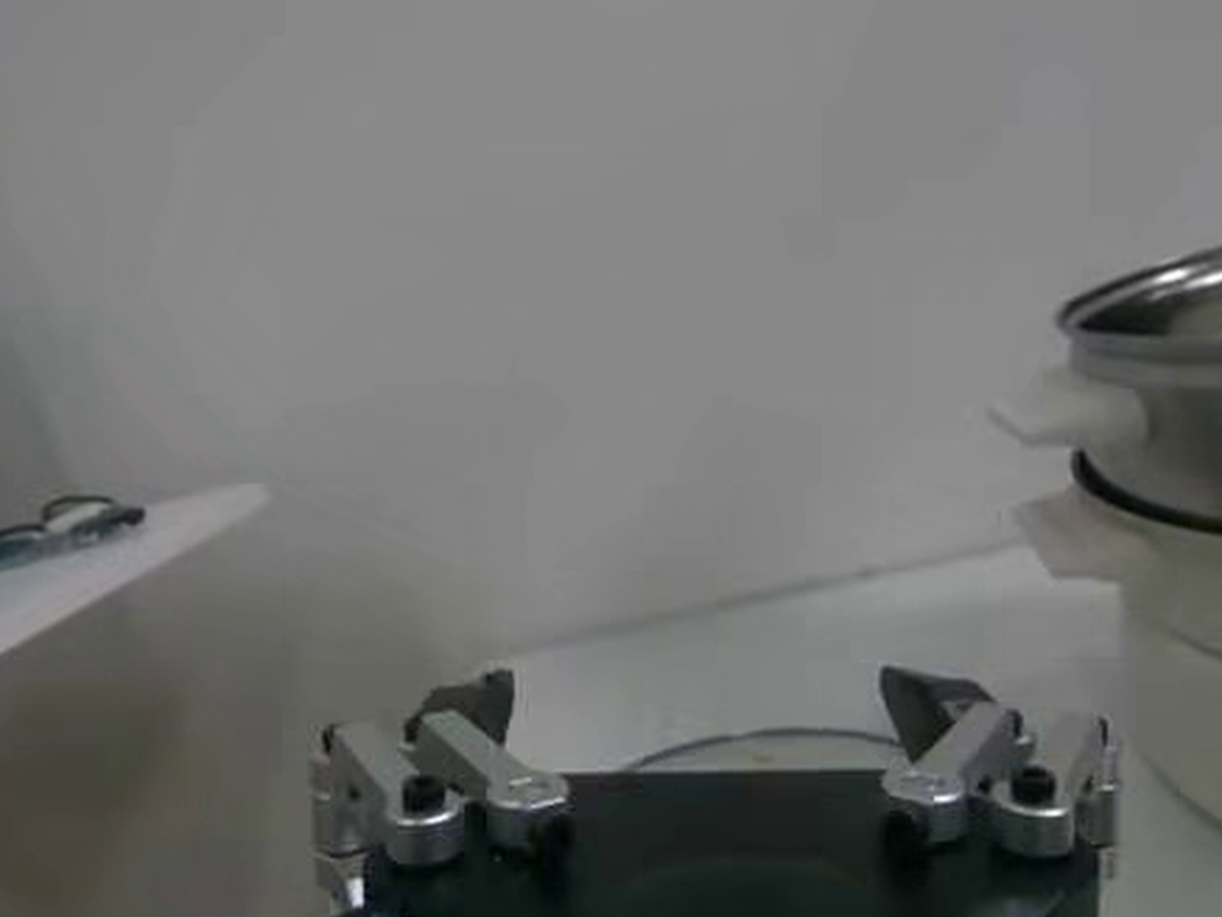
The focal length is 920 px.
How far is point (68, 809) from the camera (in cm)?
87.6
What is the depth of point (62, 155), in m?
0.736
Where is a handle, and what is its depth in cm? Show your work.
Pixel: (1064, 412)
Endpoints: (988, 409), (1142, 409)
Size in pixels = 1142 - 988 = 154 px
Physical size: about 6.4 cm
Distance from the camera = focal length * physical size / size in pixels = 920 * 6.4 / 154 = 38.2 cm
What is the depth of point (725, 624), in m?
0.732
